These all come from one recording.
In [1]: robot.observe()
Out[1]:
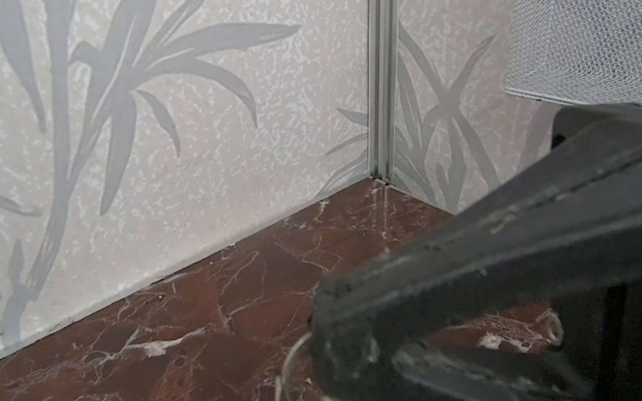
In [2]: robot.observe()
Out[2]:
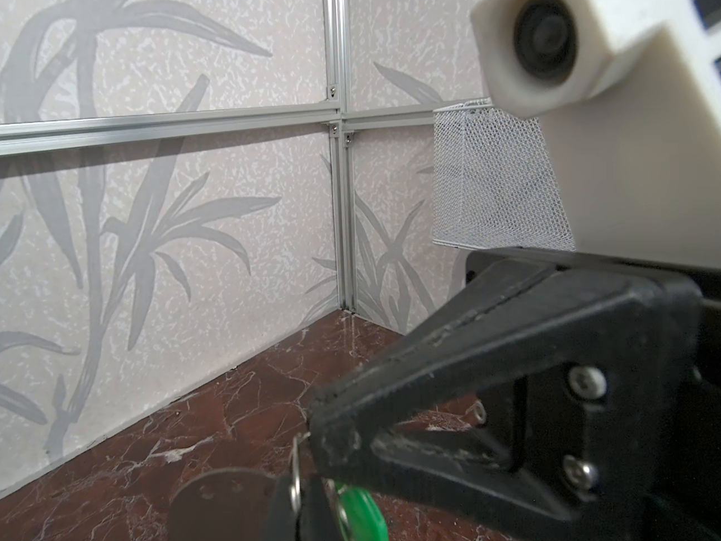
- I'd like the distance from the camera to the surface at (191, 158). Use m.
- 0.557 m
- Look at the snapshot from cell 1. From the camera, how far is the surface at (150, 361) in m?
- 0.490 m
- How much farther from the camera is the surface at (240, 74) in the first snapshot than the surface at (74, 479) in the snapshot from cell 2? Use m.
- 0.224 m
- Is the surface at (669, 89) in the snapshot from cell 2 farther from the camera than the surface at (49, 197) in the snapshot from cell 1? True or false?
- false
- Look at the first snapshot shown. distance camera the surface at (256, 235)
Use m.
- 0.685 m
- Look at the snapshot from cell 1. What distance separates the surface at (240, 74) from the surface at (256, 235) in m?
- 0.212 m
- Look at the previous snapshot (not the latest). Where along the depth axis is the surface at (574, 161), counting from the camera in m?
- 0.101 m
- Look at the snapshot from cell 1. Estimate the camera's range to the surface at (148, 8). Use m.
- 0.533 m
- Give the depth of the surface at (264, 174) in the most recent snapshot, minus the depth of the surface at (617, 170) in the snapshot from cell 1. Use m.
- 0.577 m
